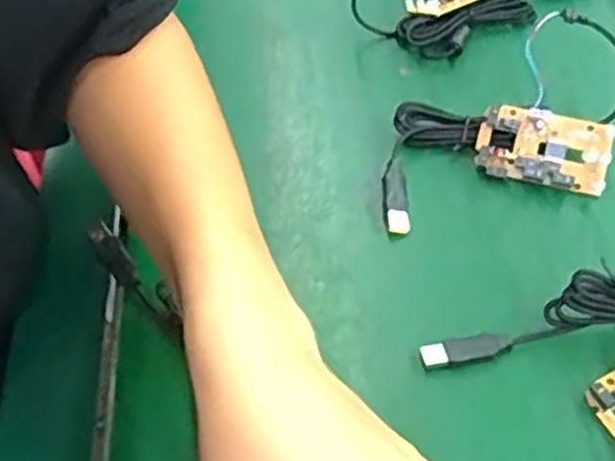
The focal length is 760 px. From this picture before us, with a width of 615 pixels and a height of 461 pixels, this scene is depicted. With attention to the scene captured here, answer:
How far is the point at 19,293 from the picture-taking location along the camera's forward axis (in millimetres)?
420

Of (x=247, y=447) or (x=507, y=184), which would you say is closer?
(x=247, y=447)

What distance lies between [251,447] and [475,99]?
0.34 meters

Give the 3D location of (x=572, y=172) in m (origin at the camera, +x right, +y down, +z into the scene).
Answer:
(0.164, -0.036, 0.469)

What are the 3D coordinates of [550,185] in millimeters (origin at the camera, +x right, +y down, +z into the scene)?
(150, -28, 469)

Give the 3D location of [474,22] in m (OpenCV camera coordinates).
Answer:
(0.123, -0.153, 0.558)

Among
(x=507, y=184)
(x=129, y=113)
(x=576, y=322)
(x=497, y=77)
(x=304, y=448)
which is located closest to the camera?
(x=304, y=448)

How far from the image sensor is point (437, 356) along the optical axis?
0.40m

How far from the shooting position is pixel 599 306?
0.39 meters

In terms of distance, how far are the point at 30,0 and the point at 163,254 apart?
0.12 m

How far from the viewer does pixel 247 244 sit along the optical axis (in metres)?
0.33

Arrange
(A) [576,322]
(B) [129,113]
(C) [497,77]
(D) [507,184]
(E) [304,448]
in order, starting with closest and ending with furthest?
(E) [304,448] → (B) [129,113] → (A) [576,322] → (D) [507,184] → (C) [497,77]

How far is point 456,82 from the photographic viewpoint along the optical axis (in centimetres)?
54.5

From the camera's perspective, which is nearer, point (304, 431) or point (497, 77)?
point (304, 431)

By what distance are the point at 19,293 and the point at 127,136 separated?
12.5cm

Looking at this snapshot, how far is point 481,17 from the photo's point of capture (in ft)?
1.83

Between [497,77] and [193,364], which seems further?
[497,77]

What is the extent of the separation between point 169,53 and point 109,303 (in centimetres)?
14.8

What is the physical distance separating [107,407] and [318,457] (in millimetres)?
166

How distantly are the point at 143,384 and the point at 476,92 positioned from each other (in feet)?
1.00

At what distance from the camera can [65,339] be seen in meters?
0.43

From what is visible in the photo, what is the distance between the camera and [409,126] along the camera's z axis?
1.617ft

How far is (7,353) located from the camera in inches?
16.45
